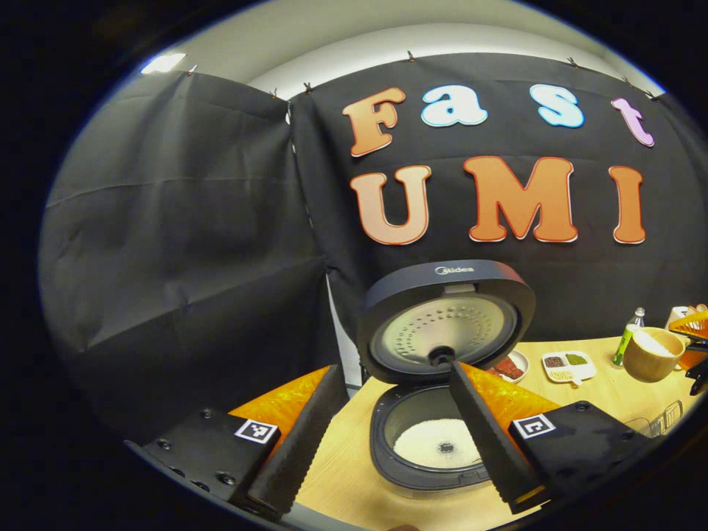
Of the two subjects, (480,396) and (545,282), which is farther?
(545,282)

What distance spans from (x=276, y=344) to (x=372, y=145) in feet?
3.055

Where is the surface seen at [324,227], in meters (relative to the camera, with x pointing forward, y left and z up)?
(1.022, 0.131, 0.189)

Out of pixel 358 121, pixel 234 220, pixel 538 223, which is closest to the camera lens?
pixel 538 223

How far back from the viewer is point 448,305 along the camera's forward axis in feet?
0.821

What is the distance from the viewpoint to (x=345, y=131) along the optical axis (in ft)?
2.843

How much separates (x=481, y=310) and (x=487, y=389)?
18.7 cm

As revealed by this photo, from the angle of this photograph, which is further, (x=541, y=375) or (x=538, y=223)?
(x=538, y=223)

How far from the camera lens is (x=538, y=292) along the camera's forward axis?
0.602 meters

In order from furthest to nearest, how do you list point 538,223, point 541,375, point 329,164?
point 329,164, point 538,223, point 541,375

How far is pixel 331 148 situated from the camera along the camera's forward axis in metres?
0.938

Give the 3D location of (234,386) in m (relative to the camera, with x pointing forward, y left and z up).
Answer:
(0.610, 0.412, -0.443)

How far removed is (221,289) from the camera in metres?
0.609

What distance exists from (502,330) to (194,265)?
28.23 inches

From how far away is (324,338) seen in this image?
3.596 feet

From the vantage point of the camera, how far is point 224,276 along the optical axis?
630 mm

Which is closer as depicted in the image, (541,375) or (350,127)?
(541,375)

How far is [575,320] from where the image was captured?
1.728 ft

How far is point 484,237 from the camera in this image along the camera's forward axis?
658 millimetres

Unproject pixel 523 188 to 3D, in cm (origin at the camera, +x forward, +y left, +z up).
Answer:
(54.8, -50.7, 27.7)

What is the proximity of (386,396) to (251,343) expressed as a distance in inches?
20.79

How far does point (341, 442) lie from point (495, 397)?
1.549 ft

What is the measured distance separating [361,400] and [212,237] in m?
0.663
